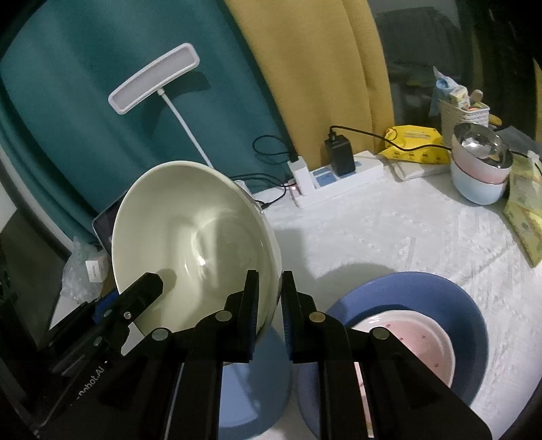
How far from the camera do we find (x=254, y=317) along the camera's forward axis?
0.084 m

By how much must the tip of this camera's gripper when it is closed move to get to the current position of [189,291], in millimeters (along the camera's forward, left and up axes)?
(31, 67, -22)

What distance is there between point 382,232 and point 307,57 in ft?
0.961

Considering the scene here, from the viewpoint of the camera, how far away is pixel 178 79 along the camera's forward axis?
277 mm

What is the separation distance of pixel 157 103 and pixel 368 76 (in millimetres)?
384

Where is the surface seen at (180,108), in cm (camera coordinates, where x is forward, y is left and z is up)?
(31.7, 16.2, 20.8)

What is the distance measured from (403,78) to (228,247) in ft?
1.615

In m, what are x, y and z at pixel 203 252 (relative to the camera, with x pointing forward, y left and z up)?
(0.167, 0.055, -0.025)

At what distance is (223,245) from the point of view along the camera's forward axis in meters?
0.165

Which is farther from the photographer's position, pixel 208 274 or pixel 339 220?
pixel 339 220

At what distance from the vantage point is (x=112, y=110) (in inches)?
11.97

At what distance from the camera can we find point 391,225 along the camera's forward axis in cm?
27.7

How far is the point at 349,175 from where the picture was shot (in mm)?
354

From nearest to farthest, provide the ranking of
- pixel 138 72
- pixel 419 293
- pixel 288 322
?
pixel 288 322 < pixel 419 293 < pixel 138 72

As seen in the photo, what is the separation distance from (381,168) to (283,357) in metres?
0.348

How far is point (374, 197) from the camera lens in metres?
0.327

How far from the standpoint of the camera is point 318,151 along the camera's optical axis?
1.258 feet

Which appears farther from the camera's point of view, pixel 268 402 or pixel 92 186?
pixel 92 186

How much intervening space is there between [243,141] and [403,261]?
0.341 m

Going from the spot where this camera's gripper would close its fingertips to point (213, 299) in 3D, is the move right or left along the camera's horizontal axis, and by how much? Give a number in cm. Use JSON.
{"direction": "left", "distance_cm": 4.6}

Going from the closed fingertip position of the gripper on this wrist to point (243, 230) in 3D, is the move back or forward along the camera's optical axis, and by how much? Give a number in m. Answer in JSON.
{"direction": "forward", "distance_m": 0.031}

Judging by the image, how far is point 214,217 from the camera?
16.6 centimetres

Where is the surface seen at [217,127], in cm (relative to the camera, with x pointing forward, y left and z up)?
(35.3, 9.5, 17.6)

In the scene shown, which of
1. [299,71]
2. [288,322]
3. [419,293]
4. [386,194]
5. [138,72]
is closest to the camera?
[288,322]

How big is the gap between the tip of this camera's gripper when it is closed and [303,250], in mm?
199

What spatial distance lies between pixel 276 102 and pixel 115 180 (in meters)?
0.417

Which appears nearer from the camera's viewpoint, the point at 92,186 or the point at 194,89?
the point at 194,89
